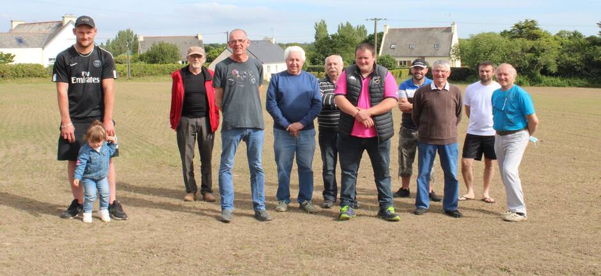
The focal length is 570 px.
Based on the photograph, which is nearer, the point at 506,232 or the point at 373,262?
the point at 373,262

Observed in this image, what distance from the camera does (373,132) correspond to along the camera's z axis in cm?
647

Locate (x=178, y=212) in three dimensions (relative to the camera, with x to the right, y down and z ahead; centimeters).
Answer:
(-148, 90, 693)

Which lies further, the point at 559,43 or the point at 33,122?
the point at 559,43

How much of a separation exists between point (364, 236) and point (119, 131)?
39.0ft

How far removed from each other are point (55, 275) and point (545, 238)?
181 inches

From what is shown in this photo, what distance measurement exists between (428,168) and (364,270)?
2.61 metres

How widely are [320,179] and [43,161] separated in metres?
5.46

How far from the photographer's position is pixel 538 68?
53.6 meters

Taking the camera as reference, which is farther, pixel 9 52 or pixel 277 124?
pixel 9 52

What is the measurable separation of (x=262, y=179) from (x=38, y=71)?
55.9m

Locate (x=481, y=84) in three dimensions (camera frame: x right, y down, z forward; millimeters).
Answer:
(2455, -734, 7770)

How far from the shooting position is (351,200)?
22.1ft

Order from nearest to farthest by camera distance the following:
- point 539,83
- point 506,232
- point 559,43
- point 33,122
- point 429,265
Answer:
point 429,265
point 506,232
point 33,122
point 539,83
point 559,43

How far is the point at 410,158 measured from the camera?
315 inches

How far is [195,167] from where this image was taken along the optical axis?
10.6 metres

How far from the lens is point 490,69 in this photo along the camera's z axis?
757 cm

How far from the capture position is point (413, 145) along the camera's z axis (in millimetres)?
7961

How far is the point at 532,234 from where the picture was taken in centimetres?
595

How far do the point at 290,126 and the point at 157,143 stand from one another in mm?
7853

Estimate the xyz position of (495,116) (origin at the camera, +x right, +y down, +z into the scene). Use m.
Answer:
(2.37, -0.26, 6.94)

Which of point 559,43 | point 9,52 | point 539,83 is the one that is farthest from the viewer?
point 9,52

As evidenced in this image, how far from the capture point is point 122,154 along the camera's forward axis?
476 inches
